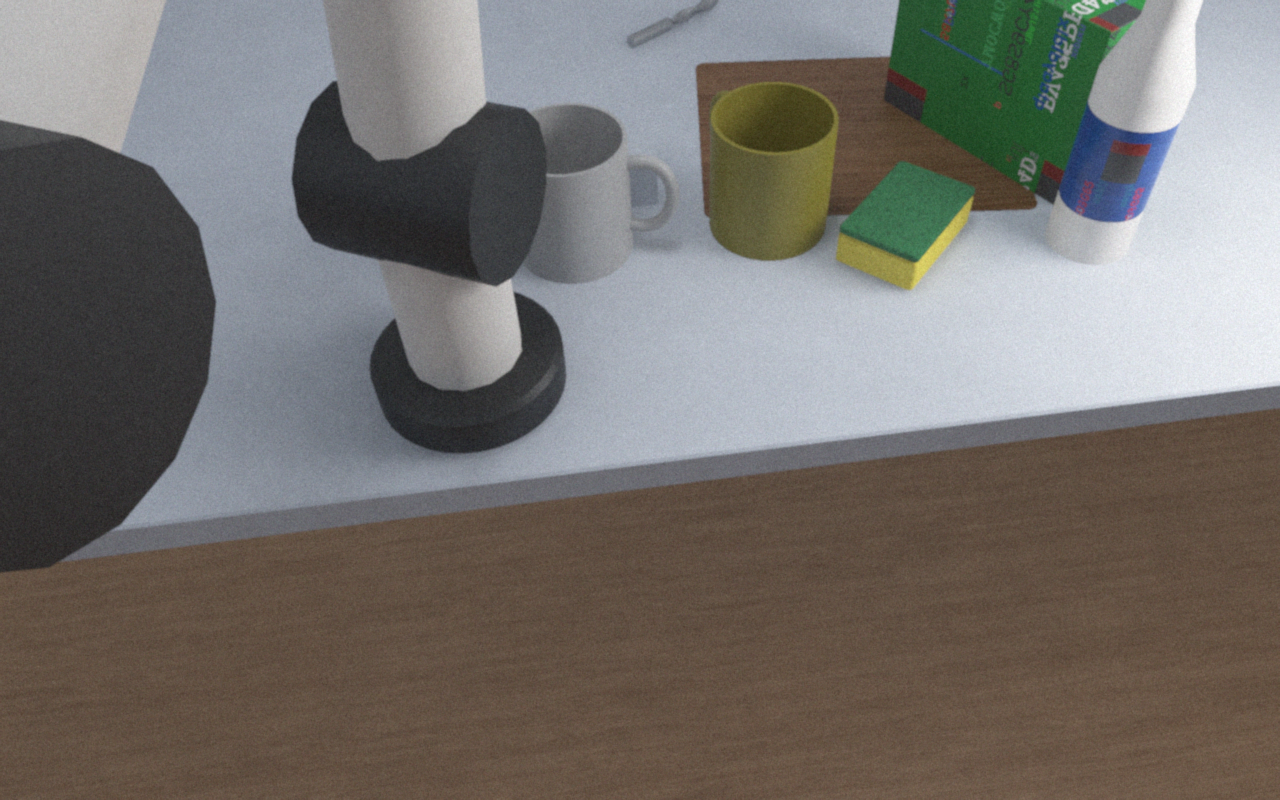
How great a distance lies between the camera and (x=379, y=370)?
0.675 meters

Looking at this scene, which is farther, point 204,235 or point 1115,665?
point 1115,665

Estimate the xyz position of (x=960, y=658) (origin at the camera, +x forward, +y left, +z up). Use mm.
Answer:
(1414, -438, -353)

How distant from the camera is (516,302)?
0.712 meters

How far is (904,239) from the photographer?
29.14 inches

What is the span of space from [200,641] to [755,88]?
1159 millimetres

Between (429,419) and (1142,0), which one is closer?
(429,419)

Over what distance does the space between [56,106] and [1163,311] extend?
0.704 metres

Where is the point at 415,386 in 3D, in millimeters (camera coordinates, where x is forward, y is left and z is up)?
(664, 144, 9)

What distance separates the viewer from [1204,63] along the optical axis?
3.060ft

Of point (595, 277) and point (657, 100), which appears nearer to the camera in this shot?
point (595, 277)

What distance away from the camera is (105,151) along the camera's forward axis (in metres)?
0.226

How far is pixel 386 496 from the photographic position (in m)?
0.653

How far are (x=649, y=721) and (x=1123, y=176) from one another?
939 mm

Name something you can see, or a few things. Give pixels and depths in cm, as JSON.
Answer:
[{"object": "mug", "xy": [590, 198], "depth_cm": 71.9}]

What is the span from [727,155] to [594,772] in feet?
2.936

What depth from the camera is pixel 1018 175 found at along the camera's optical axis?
2.706 feet

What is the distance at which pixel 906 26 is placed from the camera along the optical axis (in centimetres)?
84.9
